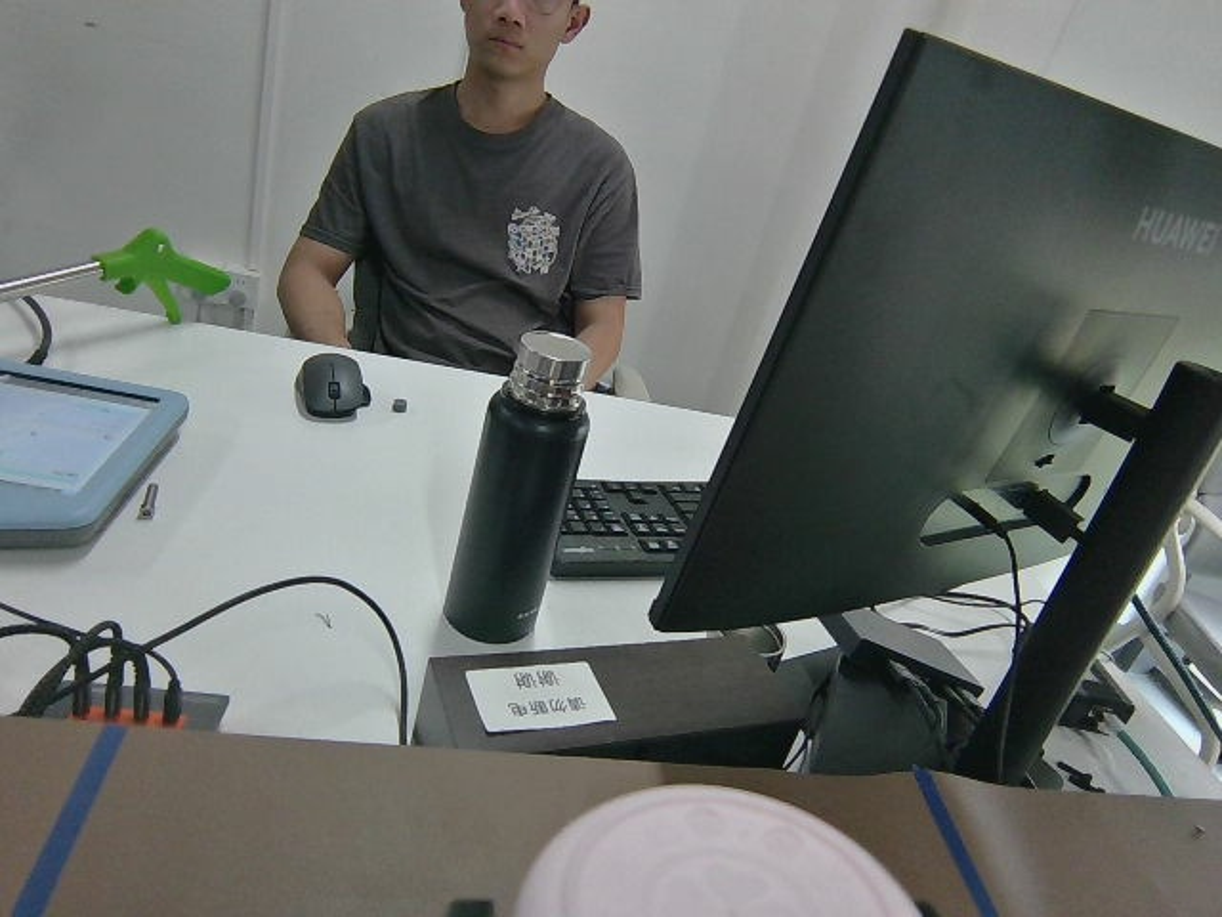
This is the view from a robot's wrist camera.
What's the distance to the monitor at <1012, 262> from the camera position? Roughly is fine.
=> Approximately 17 inches.
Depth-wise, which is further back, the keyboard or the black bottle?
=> The keyboard.
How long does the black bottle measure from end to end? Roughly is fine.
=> Approximately 9 inches.
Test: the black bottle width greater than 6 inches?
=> Nope.
